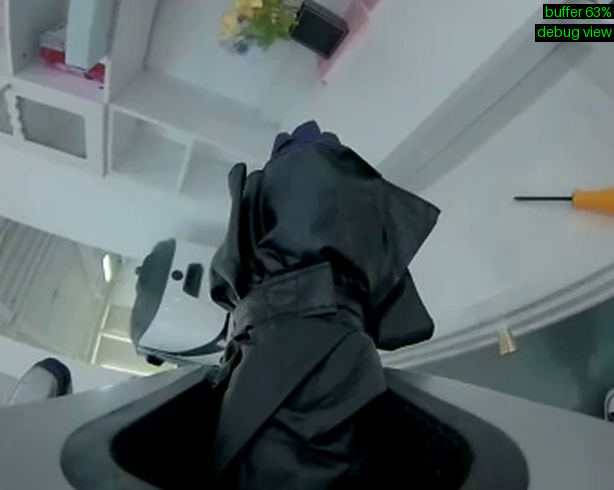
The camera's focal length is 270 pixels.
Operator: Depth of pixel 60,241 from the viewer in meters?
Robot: Approx. 2.589 metres.
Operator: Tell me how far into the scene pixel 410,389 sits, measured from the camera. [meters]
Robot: Approx. 0.083 metres.
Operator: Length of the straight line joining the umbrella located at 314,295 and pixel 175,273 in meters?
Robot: Approx. 1.179 metres.
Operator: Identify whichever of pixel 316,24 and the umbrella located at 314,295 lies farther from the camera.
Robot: Pixel 316,24.
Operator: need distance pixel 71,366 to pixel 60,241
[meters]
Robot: Approx. 2.205 metres.
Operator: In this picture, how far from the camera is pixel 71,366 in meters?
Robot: Approx. 1.212 metres.
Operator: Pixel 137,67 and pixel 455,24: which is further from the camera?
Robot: Pixel 137,67.
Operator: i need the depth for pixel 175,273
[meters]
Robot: Approx. 1.121 metres.
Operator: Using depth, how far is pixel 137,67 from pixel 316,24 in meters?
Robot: Approx. 0.551 metres.
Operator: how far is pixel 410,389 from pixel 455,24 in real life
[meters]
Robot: Approx. 0.405 metres.
